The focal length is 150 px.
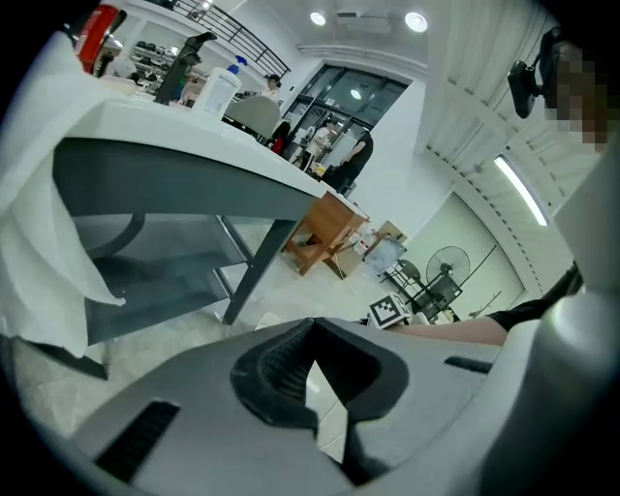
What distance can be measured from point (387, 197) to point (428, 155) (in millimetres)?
1448

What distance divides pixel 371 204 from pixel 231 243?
10.988ft

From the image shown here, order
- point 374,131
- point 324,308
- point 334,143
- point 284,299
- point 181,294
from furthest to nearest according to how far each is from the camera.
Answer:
point 334,143 → point 374,131 → point 324,308 → point 284,299 → point 181,294

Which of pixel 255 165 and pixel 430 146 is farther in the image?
pixel 430 146

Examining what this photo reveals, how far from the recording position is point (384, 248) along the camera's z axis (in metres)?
2.801

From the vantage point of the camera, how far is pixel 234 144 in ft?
0.444

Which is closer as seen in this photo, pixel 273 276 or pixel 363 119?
pixel 273 276

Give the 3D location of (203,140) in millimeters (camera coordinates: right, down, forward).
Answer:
(-108, -105, 108)

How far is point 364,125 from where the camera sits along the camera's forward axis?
128.15 inches

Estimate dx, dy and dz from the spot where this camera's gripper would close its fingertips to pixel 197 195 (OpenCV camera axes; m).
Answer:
(-0.148, -0.115, 0.038)

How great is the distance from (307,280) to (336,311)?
1.301 ft

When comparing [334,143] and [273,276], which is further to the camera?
[334,143]

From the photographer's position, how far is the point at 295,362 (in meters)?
0.075

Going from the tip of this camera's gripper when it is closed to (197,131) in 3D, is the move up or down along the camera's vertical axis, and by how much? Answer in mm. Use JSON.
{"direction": "up", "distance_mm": 163}

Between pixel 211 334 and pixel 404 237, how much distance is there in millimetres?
3552

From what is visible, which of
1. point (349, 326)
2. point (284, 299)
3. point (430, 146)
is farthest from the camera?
point (430, 146)

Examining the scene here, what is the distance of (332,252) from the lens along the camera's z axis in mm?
1806

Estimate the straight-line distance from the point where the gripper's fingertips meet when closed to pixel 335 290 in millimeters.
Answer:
1513

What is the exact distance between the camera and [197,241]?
0.418 metres

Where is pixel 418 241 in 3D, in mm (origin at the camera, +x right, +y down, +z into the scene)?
(2440, -92, 2895)

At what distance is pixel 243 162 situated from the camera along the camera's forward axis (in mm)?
160

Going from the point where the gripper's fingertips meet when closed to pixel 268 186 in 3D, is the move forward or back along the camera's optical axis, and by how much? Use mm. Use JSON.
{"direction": "forward", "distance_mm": 119}

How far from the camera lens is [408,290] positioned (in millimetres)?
2967

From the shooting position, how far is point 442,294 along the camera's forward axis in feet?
7.809

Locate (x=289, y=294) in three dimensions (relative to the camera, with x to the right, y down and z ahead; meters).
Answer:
(-0.171, 0.379, 1.087)

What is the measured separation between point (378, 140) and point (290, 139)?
2.948 m

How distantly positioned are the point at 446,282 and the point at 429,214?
1540mm
